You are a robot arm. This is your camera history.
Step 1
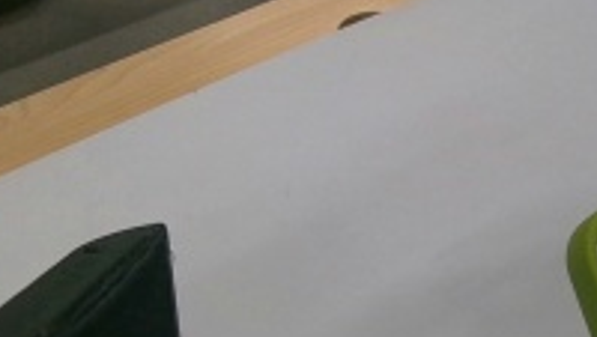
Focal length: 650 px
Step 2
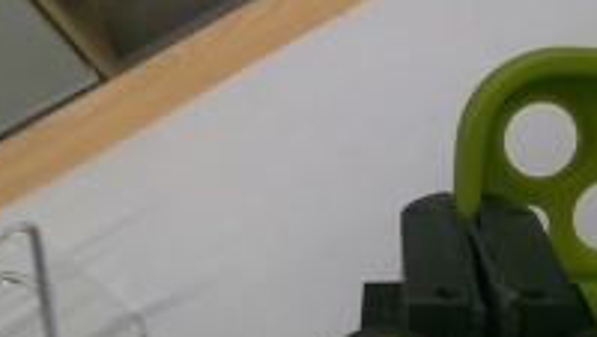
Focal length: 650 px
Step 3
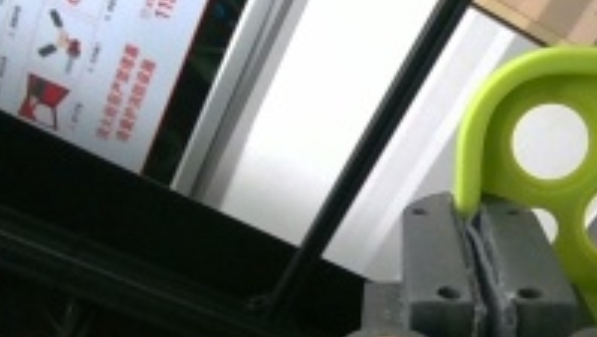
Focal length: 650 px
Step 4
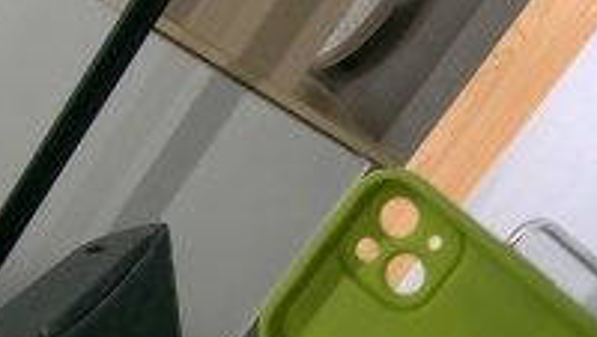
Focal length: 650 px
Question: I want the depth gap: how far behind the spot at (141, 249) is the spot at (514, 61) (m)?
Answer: 0.300

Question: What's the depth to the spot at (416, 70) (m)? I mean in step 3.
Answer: 1.023

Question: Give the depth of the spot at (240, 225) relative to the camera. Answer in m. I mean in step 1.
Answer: 0.348

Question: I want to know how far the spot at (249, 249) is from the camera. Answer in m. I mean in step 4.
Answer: 1.517

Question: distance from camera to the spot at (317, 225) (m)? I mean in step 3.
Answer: 1.179

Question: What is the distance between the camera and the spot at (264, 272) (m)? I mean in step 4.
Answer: 1.555

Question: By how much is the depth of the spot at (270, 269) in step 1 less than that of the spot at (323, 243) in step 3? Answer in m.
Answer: 0.867

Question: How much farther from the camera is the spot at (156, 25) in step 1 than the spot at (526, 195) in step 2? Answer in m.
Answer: 1.646

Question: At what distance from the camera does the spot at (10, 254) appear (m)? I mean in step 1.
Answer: 0.356

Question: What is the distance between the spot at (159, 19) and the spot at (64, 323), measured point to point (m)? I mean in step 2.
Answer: 1.621

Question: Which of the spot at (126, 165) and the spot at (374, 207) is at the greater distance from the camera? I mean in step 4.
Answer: spot at (126, 165)

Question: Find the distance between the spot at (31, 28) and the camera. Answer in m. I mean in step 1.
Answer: 1.792

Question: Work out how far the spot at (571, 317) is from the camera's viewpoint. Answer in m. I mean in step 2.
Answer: 0.069

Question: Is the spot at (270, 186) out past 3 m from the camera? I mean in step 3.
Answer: nope

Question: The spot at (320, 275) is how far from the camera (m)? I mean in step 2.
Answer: 0.288

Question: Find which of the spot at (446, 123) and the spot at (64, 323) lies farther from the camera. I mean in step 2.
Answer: spot at (446, 123)

